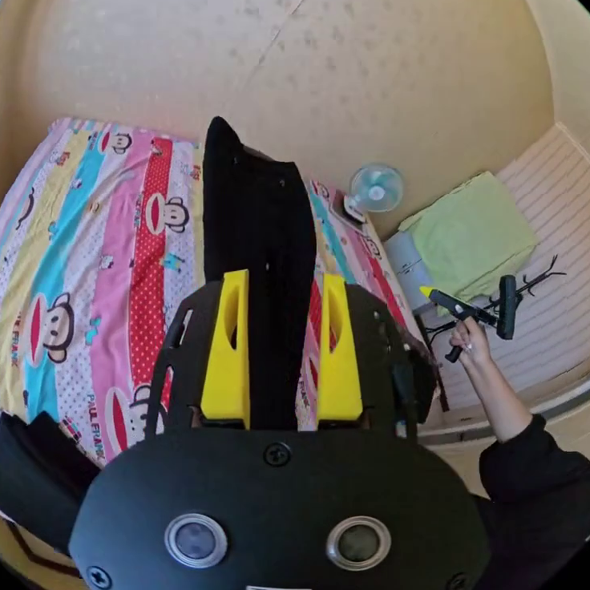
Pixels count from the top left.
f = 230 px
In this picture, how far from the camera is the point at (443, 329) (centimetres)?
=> 206.4cm
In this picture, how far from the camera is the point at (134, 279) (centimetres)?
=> 54.1cm
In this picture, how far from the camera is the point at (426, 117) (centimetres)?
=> 99.4cm
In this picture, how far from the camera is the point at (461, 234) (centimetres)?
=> 164.2cm
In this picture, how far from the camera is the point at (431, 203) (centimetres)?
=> 182.8cm
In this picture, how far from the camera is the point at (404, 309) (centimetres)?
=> 125.7cm
